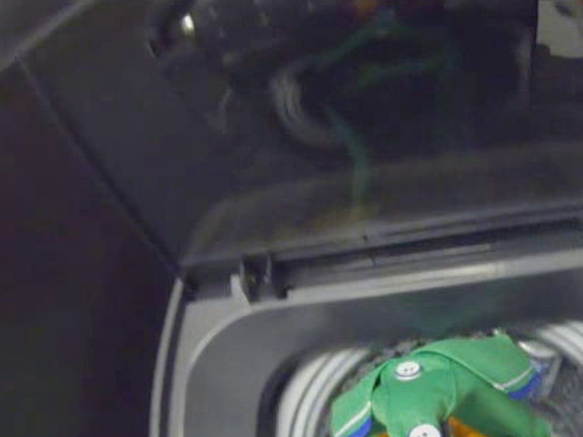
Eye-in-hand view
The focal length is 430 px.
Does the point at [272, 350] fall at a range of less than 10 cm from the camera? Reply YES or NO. NO
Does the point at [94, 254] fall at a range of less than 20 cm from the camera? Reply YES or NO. NO
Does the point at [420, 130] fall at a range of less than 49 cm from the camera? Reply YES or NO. YES
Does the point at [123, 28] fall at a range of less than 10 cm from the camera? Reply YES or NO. NO
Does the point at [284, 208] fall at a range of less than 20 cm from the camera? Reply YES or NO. NO
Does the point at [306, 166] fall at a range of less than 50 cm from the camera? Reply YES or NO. YES
